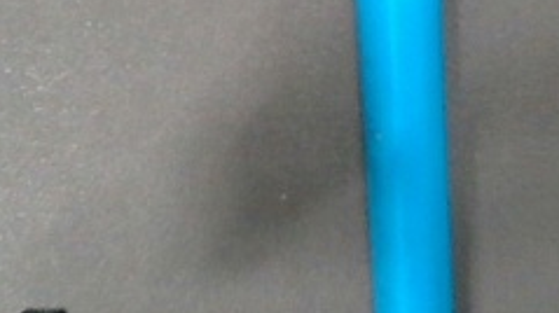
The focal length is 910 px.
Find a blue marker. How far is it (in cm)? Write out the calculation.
Pixel: (401, 1)
Opposite edges: (372, 253), (451, 250)
Span in the image = sqrt((451 - 372)^2 + (253 - 250)^2) = 79 px
Actual span ≈ 1.5 cm
Depth = focal length * actual span / span in the image = 910 * 1.5 / 79 = 17.3 cm
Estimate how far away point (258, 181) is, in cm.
18.1
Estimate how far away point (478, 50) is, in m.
0.176
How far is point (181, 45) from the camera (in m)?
0.177
